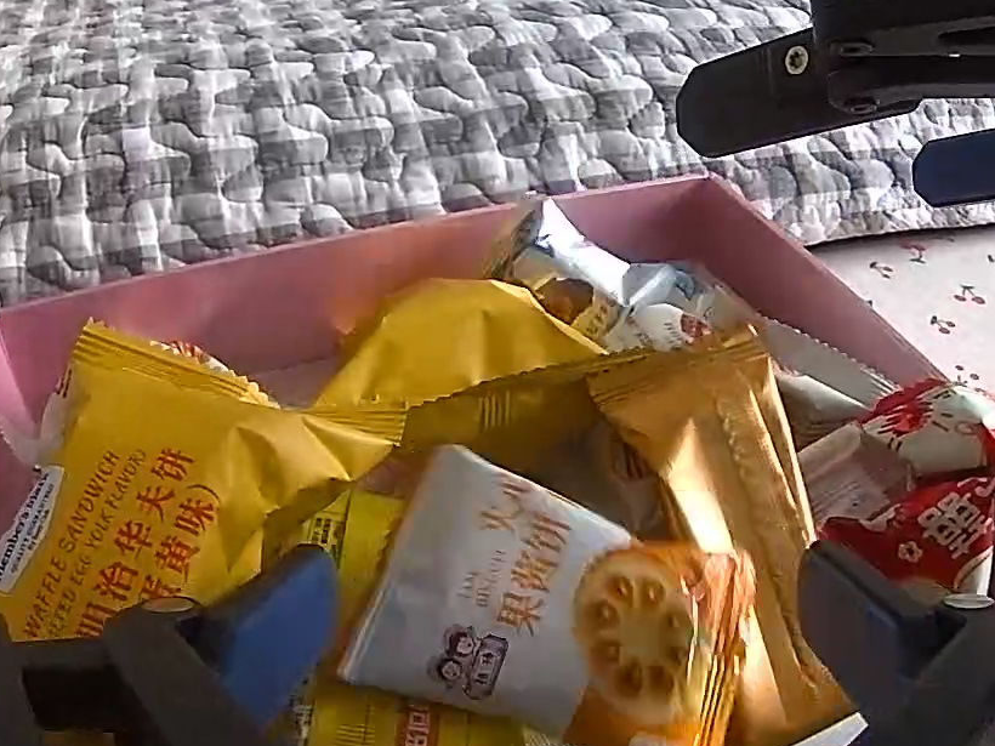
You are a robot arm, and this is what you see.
The side of the image the snack-filled box @ x=276, y=314 must move toward to reach the jam biscuit packet @ x=518, y=604 is the right.
toward the yellow waffle packet @ x=181, y=473, the camera-relative depth direction for the snack-filled box @ x=276, y=314: closer
The side of the image the jam biscuit packet @ x=518, y=604 must move toward to reach the yellow waffle packet @ x=181, y=473 is the left.
Distance to the camera of the snack-filled box @ x=276, y=314, compared with the jam biscuit packet @ x=518, y=604: farther.
The snack-filled box @ x=276, y=314 is the target; the vertical direction the yellow waffle packet @ x=181, y=473 needs to travel in the image is up.
In this shot, the vertical image direction of the jam biscuit packet @ x=518, y=604 with respect to the yellow waffle packet @ x=181, y=473 is down.
